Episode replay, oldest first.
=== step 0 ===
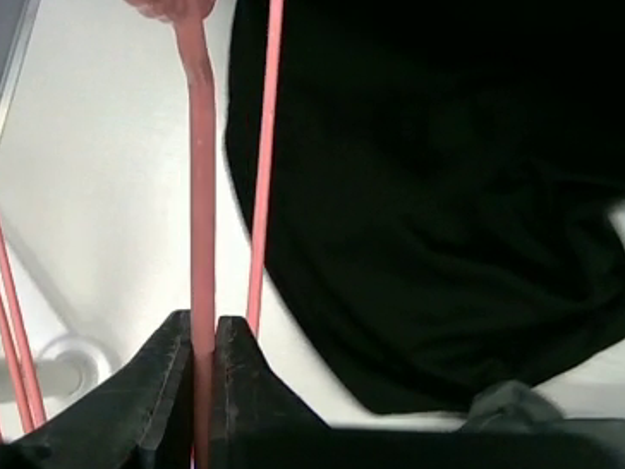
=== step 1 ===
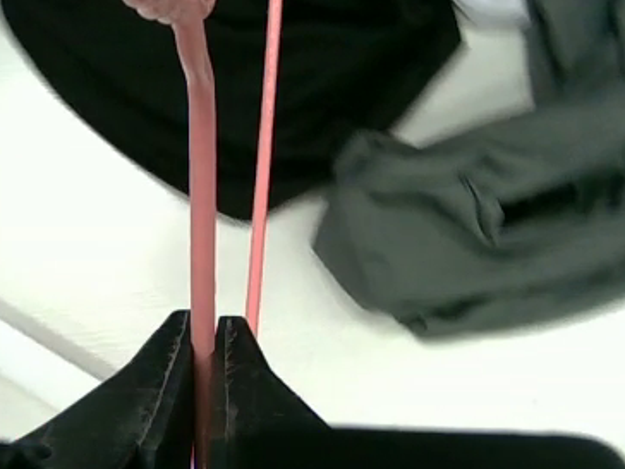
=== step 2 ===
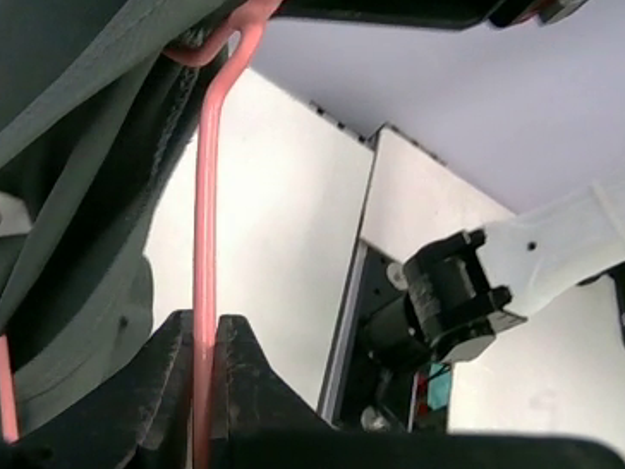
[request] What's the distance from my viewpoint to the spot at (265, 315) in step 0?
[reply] 19.1 in
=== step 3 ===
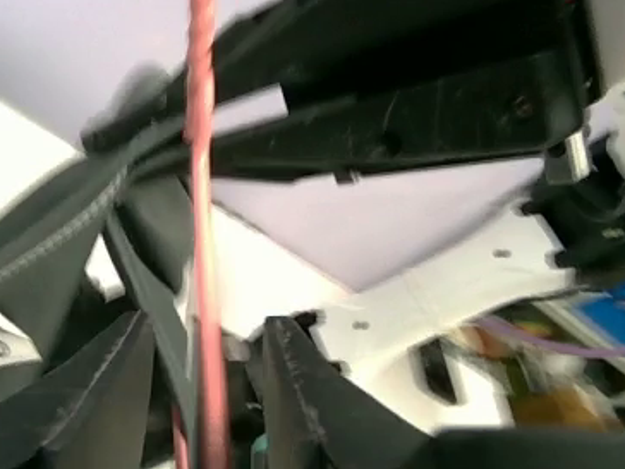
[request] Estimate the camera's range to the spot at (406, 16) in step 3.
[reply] 6.6 in
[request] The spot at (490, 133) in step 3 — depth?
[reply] 6.8 in
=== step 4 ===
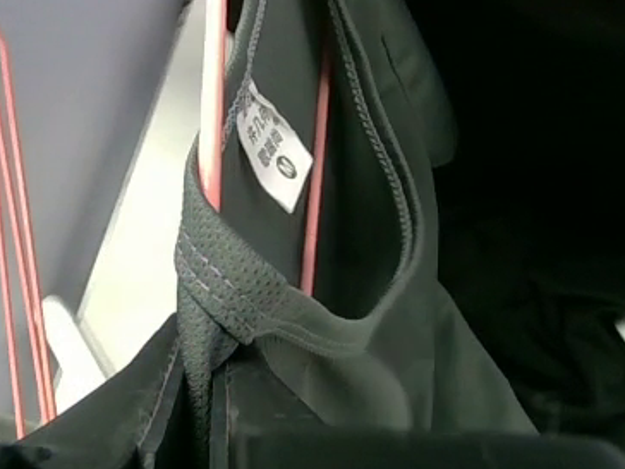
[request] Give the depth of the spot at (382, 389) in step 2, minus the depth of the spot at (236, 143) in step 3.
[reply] 15.5 in
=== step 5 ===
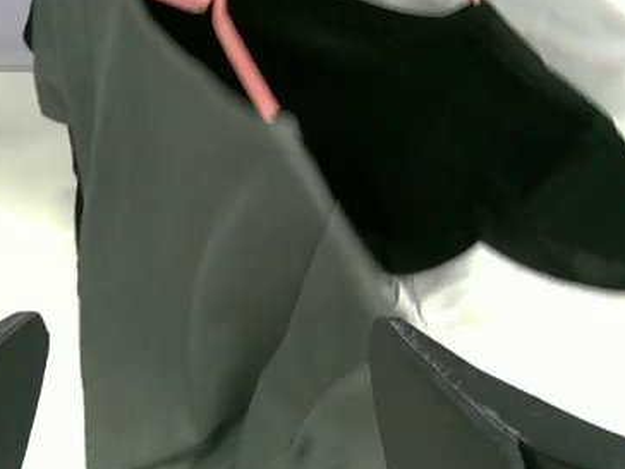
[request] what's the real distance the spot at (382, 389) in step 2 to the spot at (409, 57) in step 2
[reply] 14.2 in
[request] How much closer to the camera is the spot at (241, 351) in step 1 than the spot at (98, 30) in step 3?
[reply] 21.8 in
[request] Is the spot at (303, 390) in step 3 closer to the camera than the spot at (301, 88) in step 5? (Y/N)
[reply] Y
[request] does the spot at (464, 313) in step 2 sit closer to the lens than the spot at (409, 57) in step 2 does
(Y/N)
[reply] Y
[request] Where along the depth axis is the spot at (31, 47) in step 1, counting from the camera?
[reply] 17.0 in
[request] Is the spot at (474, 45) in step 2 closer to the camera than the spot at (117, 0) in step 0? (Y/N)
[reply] N
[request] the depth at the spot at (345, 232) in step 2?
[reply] 26.2 in
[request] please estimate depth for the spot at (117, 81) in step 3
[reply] 28.0 in
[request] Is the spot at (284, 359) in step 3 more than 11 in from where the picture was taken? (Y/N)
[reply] N
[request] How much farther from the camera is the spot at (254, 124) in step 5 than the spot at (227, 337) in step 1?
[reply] 7.9 in
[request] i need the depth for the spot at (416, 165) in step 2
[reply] 31.1 in
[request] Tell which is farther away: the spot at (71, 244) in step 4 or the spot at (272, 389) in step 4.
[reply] the spot at (71, 244) in step 4
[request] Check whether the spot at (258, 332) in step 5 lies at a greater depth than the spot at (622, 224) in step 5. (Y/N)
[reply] N
